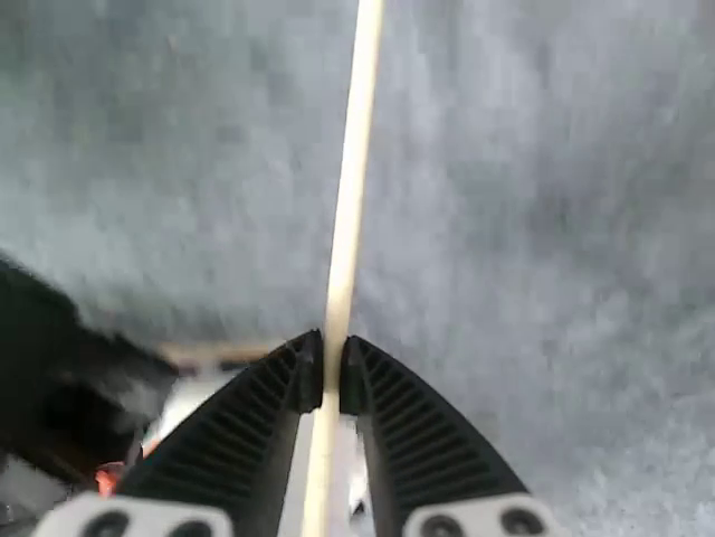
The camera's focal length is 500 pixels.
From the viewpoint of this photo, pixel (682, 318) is 0.20m away.
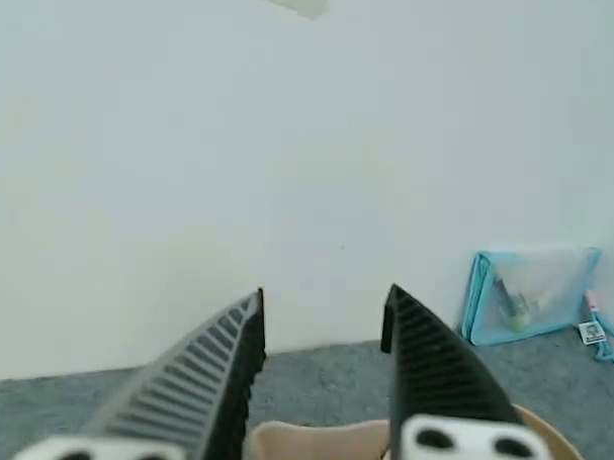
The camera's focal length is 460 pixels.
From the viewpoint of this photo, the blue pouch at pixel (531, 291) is 0.55m away.
